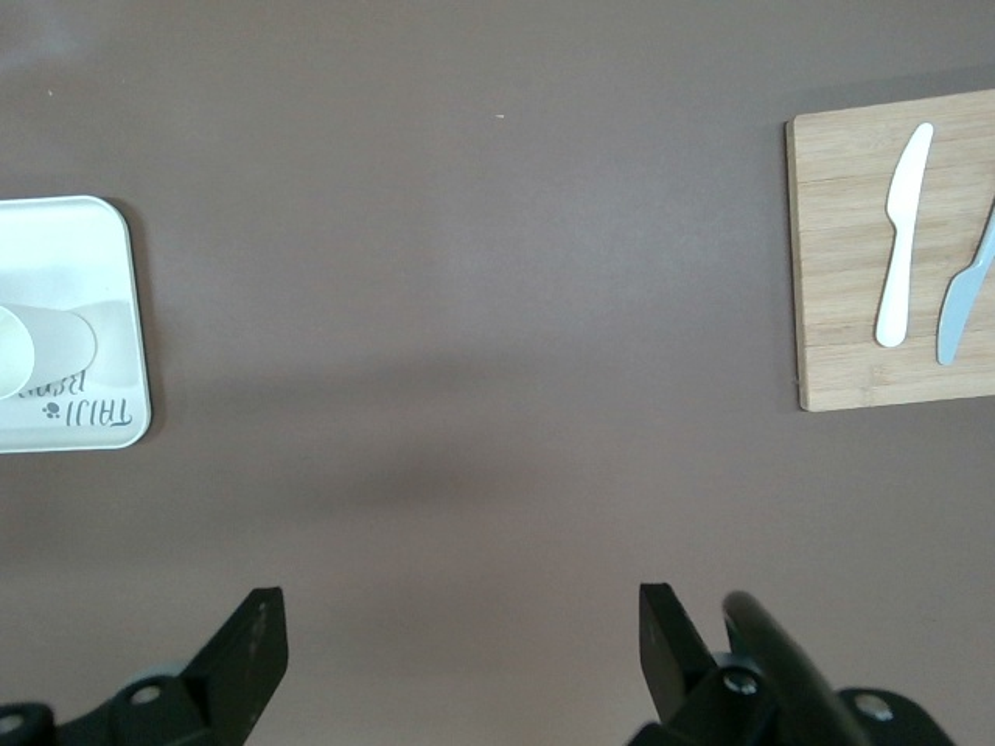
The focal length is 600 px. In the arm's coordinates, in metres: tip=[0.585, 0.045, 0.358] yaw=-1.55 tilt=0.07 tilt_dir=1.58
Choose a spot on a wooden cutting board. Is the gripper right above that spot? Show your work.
Wooden cutting board: pixel (840, 311)
Where the gripper would land: (513, 396)
Error right in the image: about 0.268 m
Error up in the image: about 0.069 m
Image right, in the arm's axes = (cos(yaw), sin(yaw)) = (cos(-1.55), sin(-1.55)) = (0.021, -1.000)
Image up, in the arm's axes = (-sin(yaw), cos(yaw)) = (1.000, 0.021)
Move = error right * image right + error up * image up = 0.268 * (0.021, -1.000) + 0.069 * (1.000, 0.021) = (0.075, -0.267) m
Goal = tip + move = (0.585, 0.045) + (0.075, -0.267) = (0.660, -0.222) m
Distance to move = sqrt(0.075^2 + (-0.267)^2) = 0.277 m
Lined up (within 0.02 m)? 0.277 >= 0.02, so no
